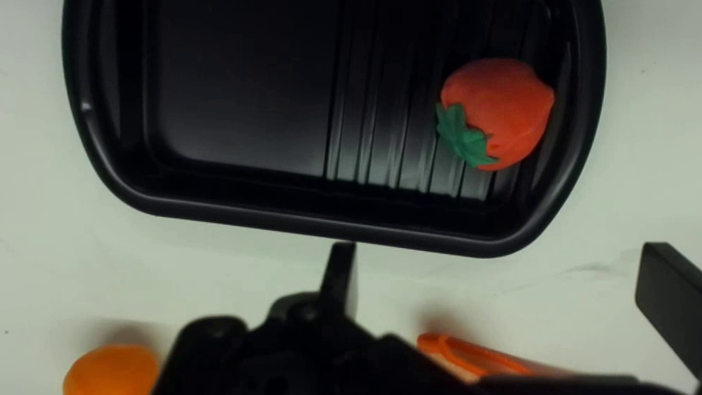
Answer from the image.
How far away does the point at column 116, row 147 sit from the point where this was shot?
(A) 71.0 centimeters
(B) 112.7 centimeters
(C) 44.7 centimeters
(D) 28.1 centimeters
D
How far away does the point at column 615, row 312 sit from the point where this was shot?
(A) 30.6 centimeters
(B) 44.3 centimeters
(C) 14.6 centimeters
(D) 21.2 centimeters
A
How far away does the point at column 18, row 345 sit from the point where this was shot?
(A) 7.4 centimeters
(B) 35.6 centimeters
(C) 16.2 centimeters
B
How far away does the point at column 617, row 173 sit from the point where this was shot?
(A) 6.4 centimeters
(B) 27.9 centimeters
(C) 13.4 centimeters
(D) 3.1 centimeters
B
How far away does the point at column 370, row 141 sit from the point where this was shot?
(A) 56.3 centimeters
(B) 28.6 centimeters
B
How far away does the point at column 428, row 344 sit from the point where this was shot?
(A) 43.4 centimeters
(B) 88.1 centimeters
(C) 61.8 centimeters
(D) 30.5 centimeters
D
